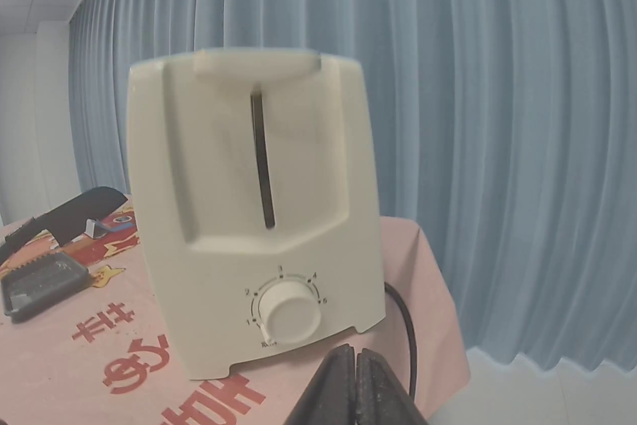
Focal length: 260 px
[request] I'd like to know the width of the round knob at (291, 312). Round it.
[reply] 0.03 m.
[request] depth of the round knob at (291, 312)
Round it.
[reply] 0.12 m.
